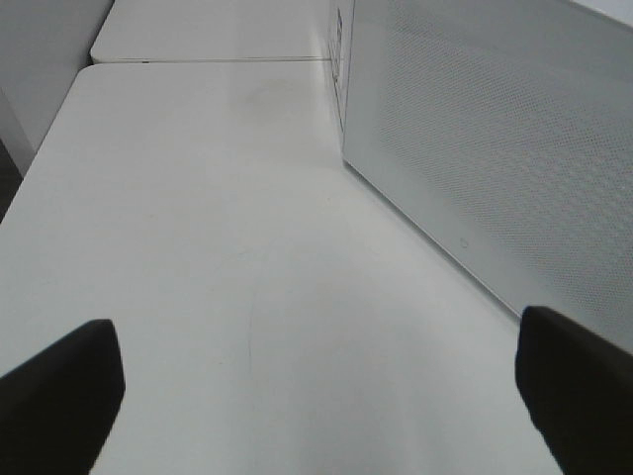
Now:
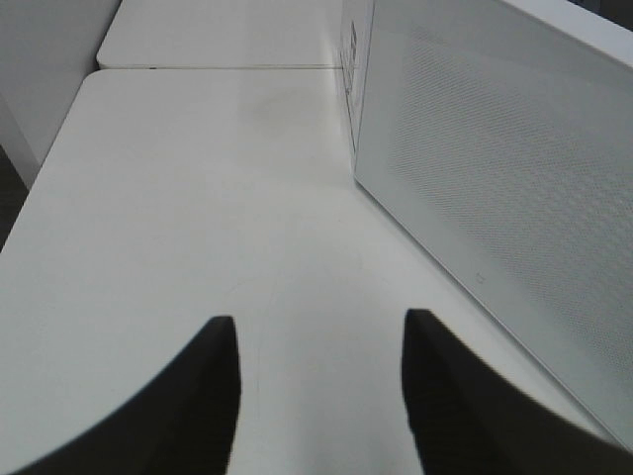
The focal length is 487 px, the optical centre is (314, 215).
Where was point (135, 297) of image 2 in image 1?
[129, 272]
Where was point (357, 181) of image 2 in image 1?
[345, 161]
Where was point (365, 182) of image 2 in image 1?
[353, 161]
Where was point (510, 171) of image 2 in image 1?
[489, 133]
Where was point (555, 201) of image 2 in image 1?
[531, 157]
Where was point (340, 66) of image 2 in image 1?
[328, 58]
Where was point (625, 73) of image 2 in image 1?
[589, 23]
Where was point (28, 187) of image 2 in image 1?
[21, 174]
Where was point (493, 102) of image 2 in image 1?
[469, 66]
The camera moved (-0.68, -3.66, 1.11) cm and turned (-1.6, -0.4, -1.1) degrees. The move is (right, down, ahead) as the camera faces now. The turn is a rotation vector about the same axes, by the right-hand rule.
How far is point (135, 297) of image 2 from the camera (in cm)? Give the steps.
Match in image 1: (129, 272)
Lens distortion: small
With the camera's turn undone = (129, 272) rotated by (1.6, 0.4, 1.1) degrees = (132, 255)
Disparity in y = 255 - 297 = -42 px
Pixels from centre = 255 - 215 = 40 px
Depth = (focal length × move down - pixels from centre × move ahead) / disparity = (487 × (-3.66) - 40 × 1.11) / (-42) = (-1782.42 - 44.4) / (-42) = -1826.82 / (-42) = 43.5 cm
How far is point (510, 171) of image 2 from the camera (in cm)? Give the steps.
Match in image 1: (489, 133)
Lens distortion: small
With the camera's turn undone = (489, 133) rotated by (1.6, 0.4, 1.1) degrees = (495, 122)
Disparity in y = 122 - 171 = -49 px
Pixels from centre = 122 - 215 = -93 px
Depth = (focal length × move down - pixels from centre × move ahead) / disparity = (487 × (-3.66) - (-93) × 1.11) / (-49) = (-1782.42 - (-103.23)) / (-49) = -1679.19 / (-49) = 34.3 cm
